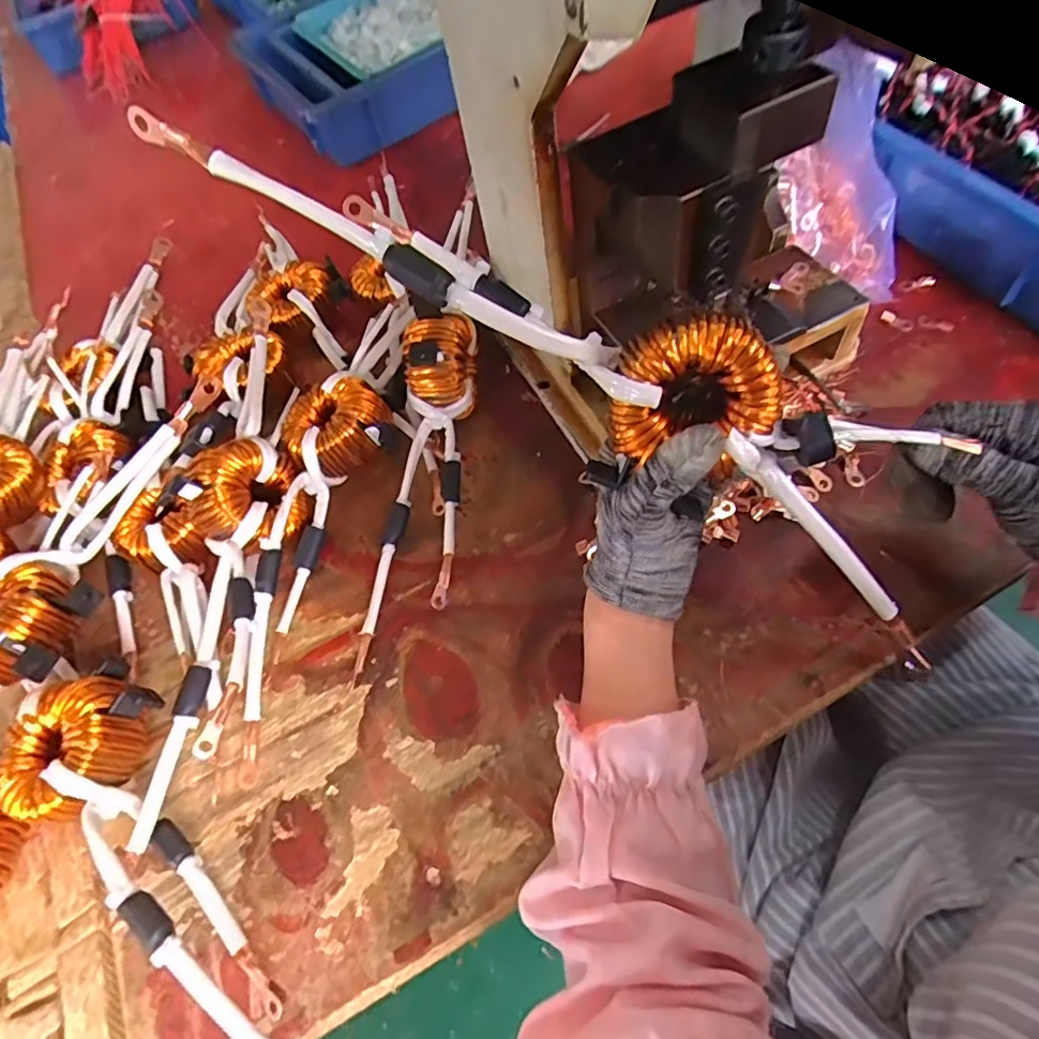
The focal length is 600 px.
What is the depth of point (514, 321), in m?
0.234
